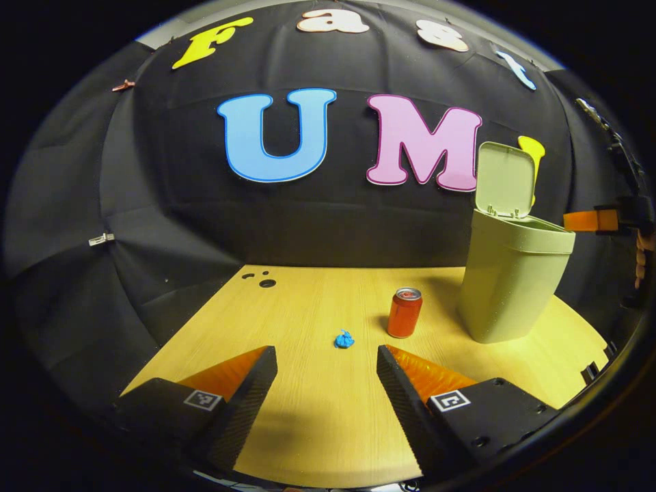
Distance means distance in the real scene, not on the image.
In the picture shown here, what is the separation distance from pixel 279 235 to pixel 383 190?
1.148ft

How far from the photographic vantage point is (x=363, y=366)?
34.2 cm

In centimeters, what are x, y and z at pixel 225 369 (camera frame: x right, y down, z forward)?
(-6.2, 8.4, 10.2)

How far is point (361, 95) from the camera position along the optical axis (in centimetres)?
45.7

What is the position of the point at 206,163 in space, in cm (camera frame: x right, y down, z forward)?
(-36.3, -28.6, 54.5)

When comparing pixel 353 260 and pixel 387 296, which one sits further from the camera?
pixel 353 260

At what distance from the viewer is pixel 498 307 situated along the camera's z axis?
30.2cm

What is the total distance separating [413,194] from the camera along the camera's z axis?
582mm

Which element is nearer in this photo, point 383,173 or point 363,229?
point 383,173

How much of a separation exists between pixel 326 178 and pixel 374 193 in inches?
5.61

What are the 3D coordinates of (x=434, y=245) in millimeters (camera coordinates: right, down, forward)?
(350, -3, 655)

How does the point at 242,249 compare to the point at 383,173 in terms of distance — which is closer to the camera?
the point at 383,173

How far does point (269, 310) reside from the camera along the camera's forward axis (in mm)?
514

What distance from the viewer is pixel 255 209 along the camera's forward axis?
625mm

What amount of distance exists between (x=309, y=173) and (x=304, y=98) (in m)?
0.254

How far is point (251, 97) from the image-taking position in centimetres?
45.4

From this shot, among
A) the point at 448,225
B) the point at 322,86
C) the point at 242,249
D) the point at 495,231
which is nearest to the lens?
the point at 495,231

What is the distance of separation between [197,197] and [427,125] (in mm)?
732

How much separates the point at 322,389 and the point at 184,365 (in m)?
0.280

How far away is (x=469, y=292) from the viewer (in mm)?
423

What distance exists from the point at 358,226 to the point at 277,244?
26.2cm

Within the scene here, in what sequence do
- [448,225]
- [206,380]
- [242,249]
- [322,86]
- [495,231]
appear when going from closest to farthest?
1. [206,380]
2. [495,231]
3. [322,86]
4. [448,225]
5. [242,249]

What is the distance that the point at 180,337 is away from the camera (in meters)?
0.382
